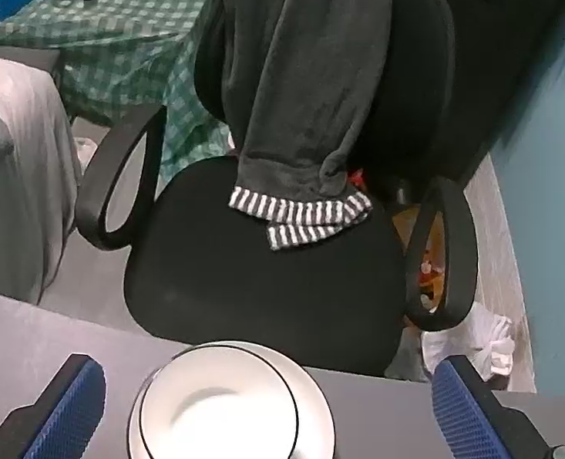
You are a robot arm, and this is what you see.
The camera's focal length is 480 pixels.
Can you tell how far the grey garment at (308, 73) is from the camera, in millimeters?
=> 754
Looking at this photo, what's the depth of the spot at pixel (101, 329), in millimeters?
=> 437
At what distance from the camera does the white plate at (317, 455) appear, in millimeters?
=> 357
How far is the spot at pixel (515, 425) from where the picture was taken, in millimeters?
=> 87
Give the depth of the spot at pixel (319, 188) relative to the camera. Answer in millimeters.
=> 844
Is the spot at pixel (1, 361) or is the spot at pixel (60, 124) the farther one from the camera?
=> spot at pixel (60, 124)
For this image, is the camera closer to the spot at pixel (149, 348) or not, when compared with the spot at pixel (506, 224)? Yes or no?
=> yes
